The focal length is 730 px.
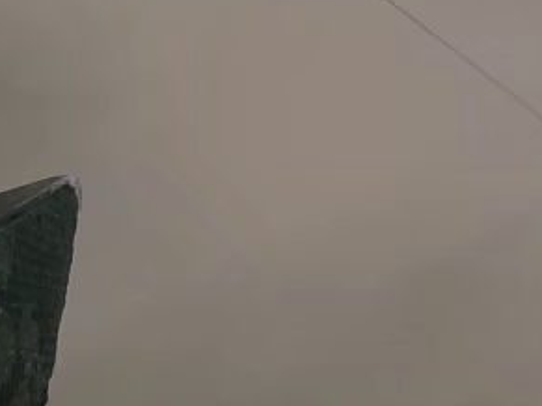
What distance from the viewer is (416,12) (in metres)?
0.387

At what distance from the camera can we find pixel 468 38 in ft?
1.249

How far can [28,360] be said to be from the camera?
0.080 metres

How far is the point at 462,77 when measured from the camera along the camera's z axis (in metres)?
0.359

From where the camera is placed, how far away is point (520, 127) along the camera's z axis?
0.342 m

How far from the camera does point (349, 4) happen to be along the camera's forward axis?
0.380 metres

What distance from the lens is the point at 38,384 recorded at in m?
0.083
